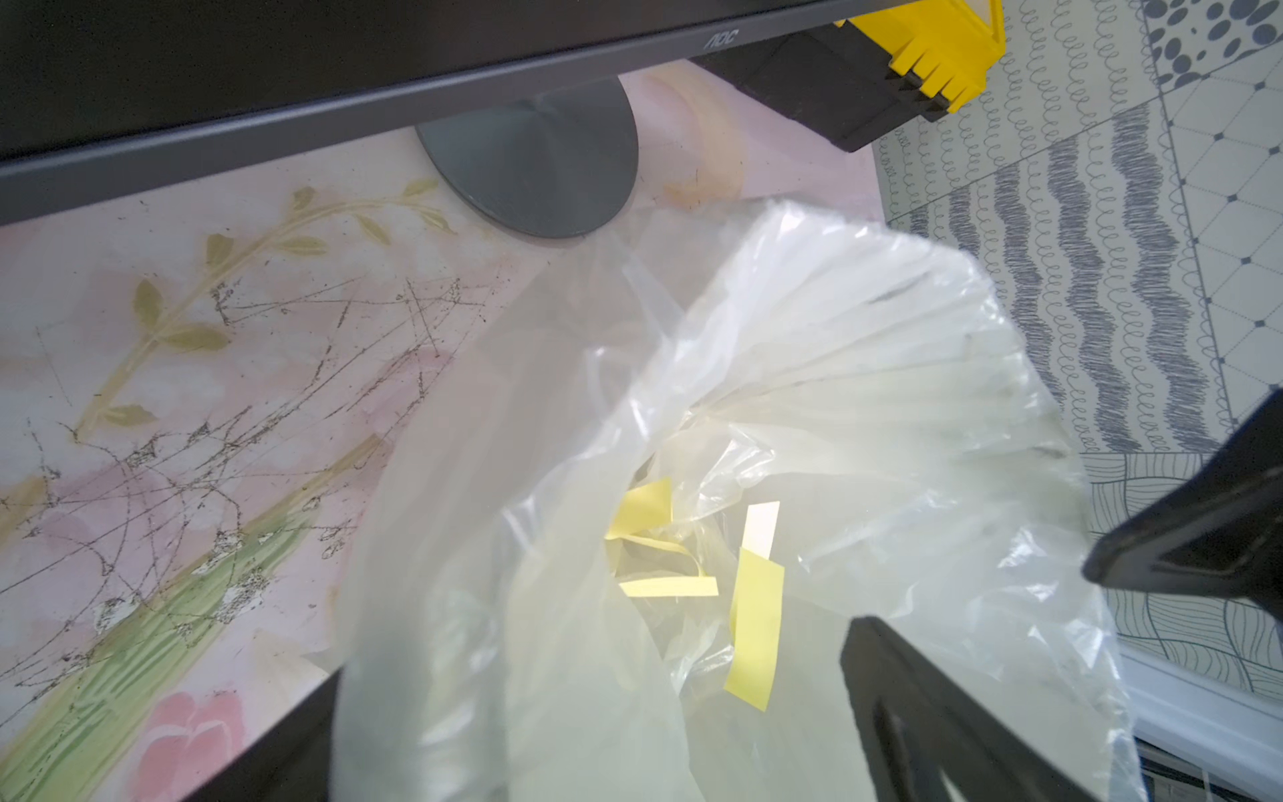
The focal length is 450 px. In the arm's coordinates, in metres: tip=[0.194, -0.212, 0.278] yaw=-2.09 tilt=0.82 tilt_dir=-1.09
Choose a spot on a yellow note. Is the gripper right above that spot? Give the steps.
Yellow note: at (759, 580)
Where the gripper would land: (454, 536)
Offset right in the picture ≈ 0.130 m
Offset up in the picture ≈ -0.014 m
Picture right, in the arm's axes = (cos(yaw), sin(yaw)) = (cos(-2.09), sin(-2.09)) = (-0.496, -0.868)
Picture up, in the arm's axes = (-sin(yaw), cos(yaw)) = (0.868, -0.496)
Move = offset right * picture right + offset up * picture up = 0.130 * (-0.496, -0.868) + (-0.014) * (0.868, -0.496) = (-0.077, -0.106) m
Target = tip + move = (0.194, -0.212) + (-0.077, -0.106) = (0.117, -0.318) m
Distance to move = sqrt((-0.077)^2 + (-0.106)^2) = 0.131 m
Lined up (within 0.02 m)? 0.131 >= 0.02, so no
